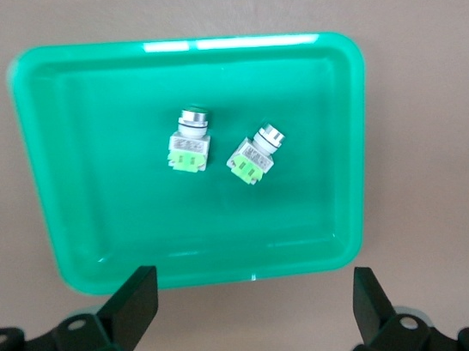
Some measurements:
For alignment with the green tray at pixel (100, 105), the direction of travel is left.
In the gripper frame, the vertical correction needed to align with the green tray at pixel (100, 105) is 0.090 metres up.
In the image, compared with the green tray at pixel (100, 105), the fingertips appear lower.
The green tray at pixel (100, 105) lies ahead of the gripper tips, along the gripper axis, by 0.184 metres.
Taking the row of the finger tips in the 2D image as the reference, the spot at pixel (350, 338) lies below it.
